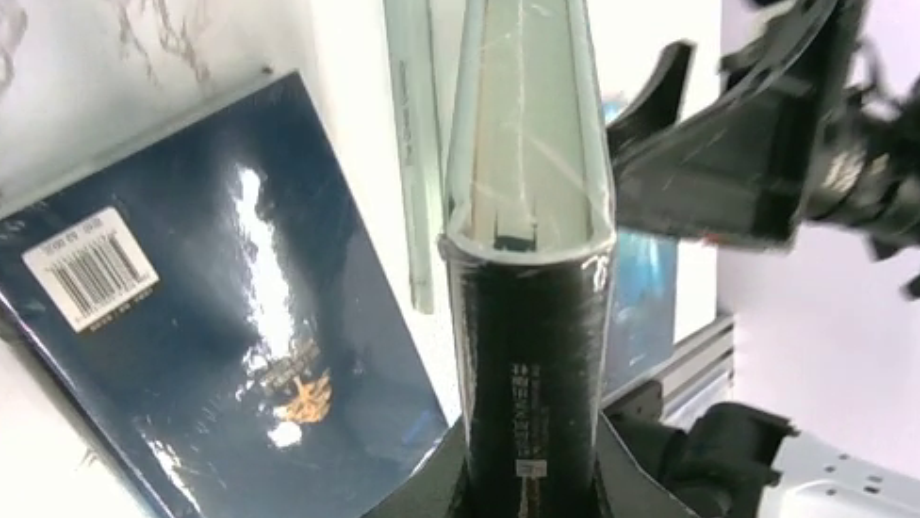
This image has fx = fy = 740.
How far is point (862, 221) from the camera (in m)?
0.341
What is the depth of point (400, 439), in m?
0.398
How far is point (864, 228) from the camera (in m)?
0.346
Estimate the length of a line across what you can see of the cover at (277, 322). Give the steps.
Actual size ~ 15.0 cm
Edge pixels: (85, 420), (382, 269)
Size in pixels = sqrt((382 - 85)**2 + (420 - 269)**2) = 333 px
